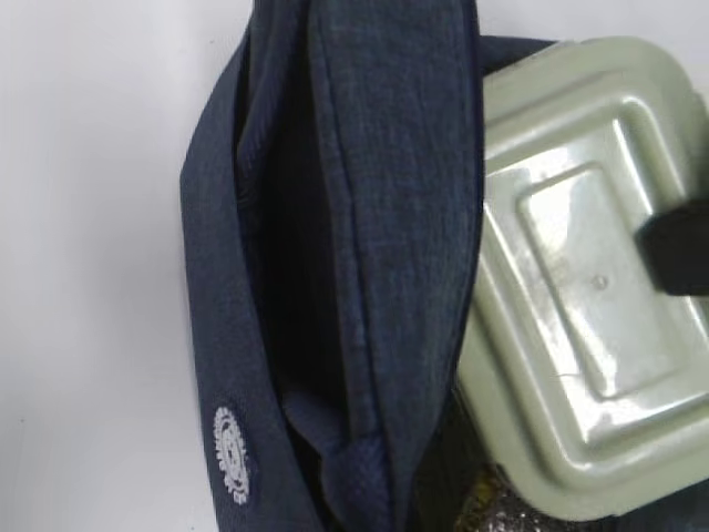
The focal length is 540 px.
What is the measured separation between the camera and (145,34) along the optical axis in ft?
1.15

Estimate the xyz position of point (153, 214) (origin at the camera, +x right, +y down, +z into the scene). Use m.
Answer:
(-0.122, -0.020, 0.332)

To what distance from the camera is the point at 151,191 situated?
33.4cm

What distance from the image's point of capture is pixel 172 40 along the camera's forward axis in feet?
1.15

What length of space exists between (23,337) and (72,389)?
1.60 inches

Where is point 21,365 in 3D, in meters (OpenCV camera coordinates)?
(-0.187, 0.066, 0.309)

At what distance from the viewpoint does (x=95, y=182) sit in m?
0.33

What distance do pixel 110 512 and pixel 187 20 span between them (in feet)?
0.98

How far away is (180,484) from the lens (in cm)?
30.9

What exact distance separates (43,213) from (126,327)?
0.274 ft

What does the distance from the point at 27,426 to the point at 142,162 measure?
16.2 cm

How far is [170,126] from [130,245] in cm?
7.8

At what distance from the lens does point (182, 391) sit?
318mm

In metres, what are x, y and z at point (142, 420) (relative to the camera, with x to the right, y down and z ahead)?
(-0.121, 0.098, 0.312)

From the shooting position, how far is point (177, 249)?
0.33 meters

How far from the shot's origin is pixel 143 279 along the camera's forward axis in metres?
0.33

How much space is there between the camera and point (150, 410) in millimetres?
314

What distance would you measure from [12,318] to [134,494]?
0.397ft
